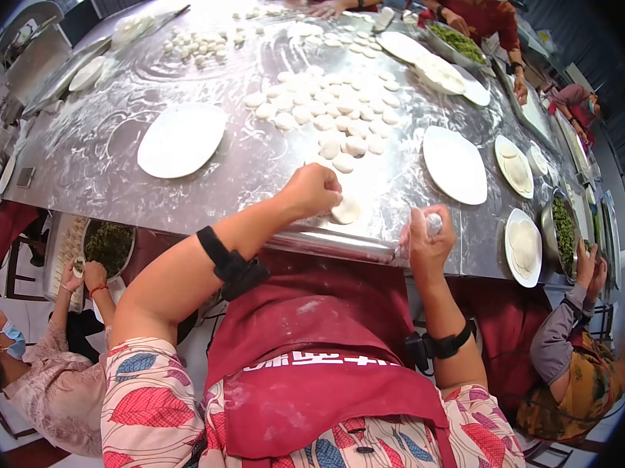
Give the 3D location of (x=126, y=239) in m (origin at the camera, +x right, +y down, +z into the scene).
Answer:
(-0.573, 0.011, 0.576)

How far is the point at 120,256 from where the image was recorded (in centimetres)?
57.6

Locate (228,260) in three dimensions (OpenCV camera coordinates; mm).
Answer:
(-92, 29, 252)

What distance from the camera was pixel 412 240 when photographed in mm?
301

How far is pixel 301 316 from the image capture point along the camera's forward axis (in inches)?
13.71

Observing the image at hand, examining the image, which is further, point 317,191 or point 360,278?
point 360,278

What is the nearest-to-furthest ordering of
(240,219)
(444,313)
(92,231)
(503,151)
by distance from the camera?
(240,219)
(444,313)
(503,151)
(92,231)

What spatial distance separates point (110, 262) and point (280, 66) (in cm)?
76.6

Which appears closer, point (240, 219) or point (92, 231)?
point (240, 219)

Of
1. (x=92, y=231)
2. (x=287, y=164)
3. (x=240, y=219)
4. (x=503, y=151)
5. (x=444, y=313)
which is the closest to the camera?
(x=240, y=219)

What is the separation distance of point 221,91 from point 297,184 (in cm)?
33.6

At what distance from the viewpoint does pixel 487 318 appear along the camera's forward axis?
516 millimetres

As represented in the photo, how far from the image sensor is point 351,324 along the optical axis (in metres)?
0.339

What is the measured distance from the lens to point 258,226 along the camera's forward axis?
26.5cm

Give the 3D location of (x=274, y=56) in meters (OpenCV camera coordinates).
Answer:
(-0.088, -0.448, 0.475)

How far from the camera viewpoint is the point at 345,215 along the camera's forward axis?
38.9 cm

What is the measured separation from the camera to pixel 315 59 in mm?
484

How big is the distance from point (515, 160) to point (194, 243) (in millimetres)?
760

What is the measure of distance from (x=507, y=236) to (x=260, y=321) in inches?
22.11

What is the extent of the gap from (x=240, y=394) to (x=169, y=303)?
12.3 centimetres

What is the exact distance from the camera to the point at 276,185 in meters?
0.396

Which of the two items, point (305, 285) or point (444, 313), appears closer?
point (444, 313)

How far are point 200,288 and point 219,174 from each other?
0.231 metres
